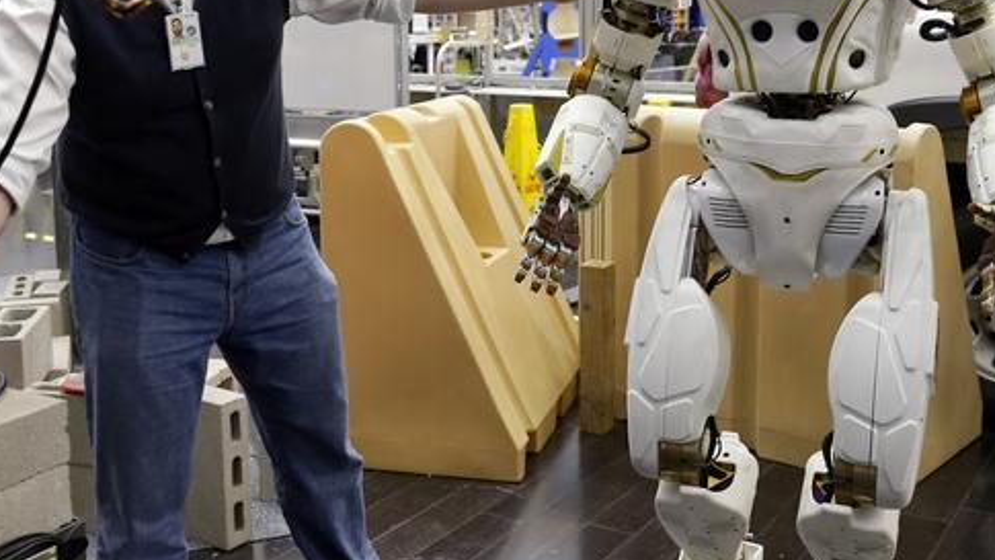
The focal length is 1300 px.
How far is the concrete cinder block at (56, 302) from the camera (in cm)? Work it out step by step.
Edge pixels: (52, 278), (58, 334)
Real size: about 22.4 cm
Size in pixels = sqrt((58 - 52)^2 + (334 - 278)^2) = 56 px
Depth = focal length * real size / size in pixels = 1300 * 22.4 / 56 = 520.0 cm
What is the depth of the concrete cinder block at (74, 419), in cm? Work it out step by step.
Edge pixels: (65, 373), (76, 465)
Real size: about 26.3 cm
Size in pixels = sqrt((76 - 65)^2 + (465 - 373)^2) = 93 px
Depth = focal length * real size / size in pixels = 1300 * 26.3 / 93 = 367.6 cm
